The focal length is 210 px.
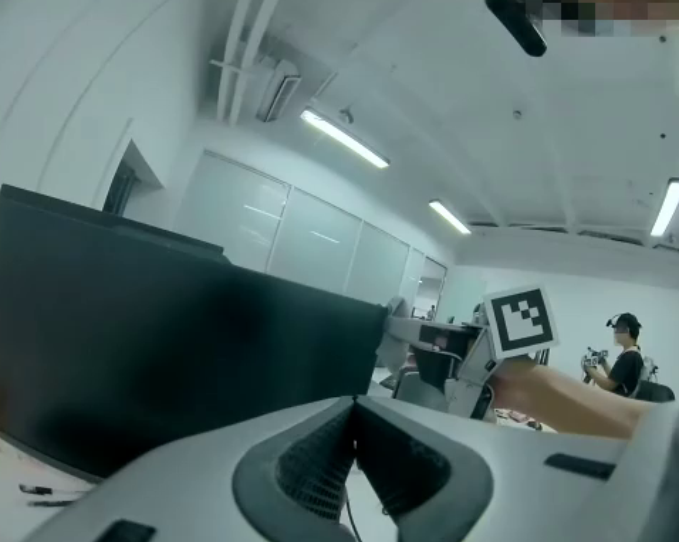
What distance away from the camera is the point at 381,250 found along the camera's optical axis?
11.873ft

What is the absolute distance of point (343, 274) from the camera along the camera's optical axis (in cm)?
327.8

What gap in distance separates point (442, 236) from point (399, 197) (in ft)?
4.90

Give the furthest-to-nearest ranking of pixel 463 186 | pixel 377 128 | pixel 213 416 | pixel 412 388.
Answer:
1. pixel 463 186
2. pixel 377 128
3. pixel 412 388
4. pixel 213 416

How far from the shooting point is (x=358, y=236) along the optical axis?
3.38 meters

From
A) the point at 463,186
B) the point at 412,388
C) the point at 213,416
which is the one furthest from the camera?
the point at 463,186

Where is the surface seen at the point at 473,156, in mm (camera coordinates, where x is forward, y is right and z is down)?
(2718, 1955, -1755)

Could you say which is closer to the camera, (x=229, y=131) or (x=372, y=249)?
(x=229, y=131)

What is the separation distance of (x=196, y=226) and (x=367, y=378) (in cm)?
270.7

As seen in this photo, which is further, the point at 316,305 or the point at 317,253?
the point at 317,253

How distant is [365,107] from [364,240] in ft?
6.36

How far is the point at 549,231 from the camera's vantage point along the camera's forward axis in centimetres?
321.1

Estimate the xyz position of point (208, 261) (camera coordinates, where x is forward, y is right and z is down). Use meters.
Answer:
(0.194, -0.128, -0.011)

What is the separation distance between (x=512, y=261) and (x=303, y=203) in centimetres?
417.4

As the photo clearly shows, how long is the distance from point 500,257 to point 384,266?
2671 millimetres

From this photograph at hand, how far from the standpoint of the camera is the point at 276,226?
274.6 cm

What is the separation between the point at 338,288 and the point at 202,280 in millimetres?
3087

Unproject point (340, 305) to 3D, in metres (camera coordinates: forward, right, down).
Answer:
(0.250, 0.001, 0.041)

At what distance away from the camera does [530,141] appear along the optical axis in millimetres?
1949

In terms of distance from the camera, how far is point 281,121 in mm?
2646

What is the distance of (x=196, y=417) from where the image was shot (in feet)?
0.58

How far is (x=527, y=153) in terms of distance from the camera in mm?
2147
